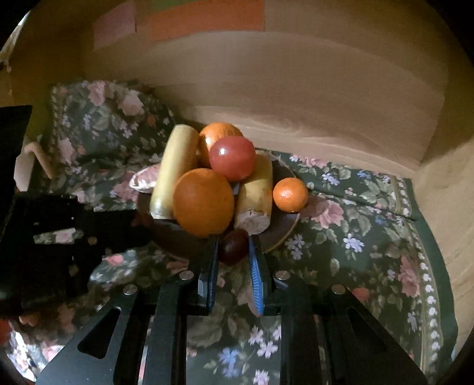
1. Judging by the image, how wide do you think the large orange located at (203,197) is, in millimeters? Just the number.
53
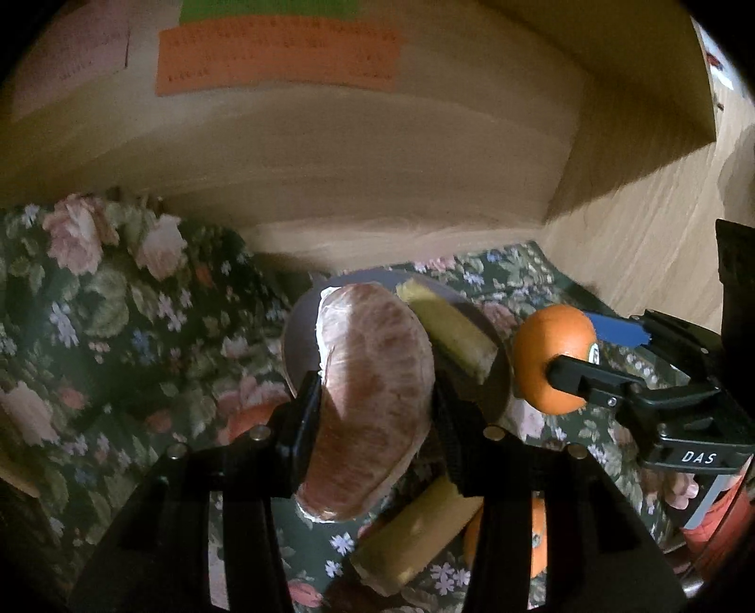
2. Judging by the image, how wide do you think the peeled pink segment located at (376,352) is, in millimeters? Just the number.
42
